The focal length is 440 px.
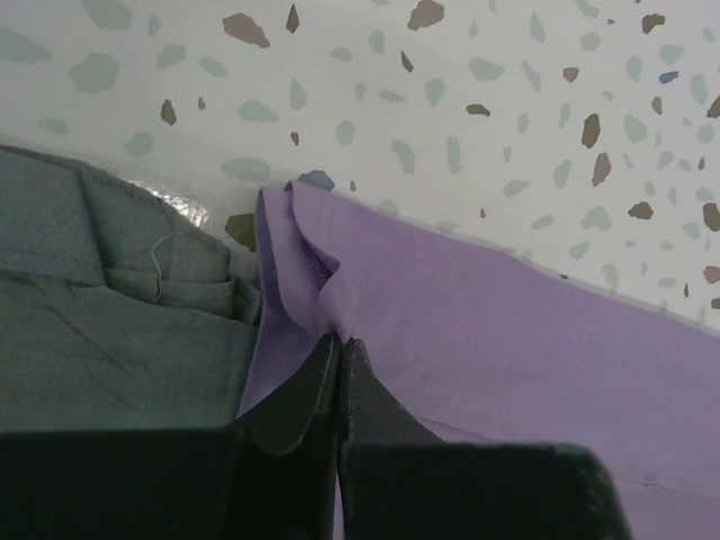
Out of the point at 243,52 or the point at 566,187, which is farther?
the point at 566,187

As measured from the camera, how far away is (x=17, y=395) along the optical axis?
148 millimetres

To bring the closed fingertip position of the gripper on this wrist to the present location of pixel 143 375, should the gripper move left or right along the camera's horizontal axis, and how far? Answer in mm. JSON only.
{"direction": "left", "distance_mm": 72}

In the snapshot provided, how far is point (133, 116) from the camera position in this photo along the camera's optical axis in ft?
0.593

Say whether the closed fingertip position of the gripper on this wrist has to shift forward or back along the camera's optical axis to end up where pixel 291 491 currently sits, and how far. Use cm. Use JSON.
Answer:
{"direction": "back", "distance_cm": 9.9}

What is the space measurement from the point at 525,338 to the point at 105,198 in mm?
211

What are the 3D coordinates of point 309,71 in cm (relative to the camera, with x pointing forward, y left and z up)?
(20.2, 2.7, 9.4)

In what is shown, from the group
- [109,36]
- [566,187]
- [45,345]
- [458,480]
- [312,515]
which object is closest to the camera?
[458,480]

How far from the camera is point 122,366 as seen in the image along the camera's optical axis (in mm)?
154

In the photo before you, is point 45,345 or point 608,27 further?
point 608,27

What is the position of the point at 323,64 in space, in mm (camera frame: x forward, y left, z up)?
(203, 20, 98)

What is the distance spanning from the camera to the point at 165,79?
0.603ft

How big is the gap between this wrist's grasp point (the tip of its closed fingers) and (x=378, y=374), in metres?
0.072

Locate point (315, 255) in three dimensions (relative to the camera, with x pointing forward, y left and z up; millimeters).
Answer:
(189, 22, 8)

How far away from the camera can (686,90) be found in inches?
10.73

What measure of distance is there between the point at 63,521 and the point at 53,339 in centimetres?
14.8

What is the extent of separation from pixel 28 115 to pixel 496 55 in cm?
21.7

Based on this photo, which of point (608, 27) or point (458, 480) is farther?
point (608, 27)

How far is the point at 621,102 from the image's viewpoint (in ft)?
0.845

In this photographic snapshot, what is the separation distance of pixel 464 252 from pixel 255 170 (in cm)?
11.0

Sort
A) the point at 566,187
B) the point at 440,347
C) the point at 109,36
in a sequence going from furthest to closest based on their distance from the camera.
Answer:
the point at 566,187 → the point at 440,347 → the point at 109,36

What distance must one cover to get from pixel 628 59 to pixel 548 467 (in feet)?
0.991

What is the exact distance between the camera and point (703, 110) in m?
0.278

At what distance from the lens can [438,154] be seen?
0.223 m

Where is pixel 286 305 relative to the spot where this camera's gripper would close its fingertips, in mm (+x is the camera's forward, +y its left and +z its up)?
(29, 24, 12)

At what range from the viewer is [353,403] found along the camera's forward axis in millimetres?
88

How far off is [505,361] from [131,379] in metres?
0.180
